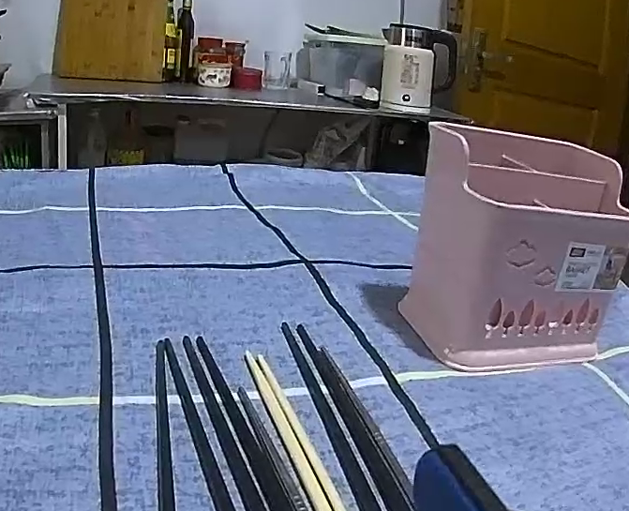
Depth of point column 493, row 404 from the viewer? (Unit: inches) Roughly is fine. ~13 inches
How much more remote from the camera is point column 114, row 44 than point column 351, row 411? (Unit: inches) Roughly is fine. ~49 inches
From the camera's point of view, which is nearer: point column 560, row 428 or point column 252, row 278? Point column 560, row 428
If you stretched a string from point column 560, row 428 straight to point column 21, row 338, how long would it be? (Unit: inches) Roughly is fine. ~13 inches
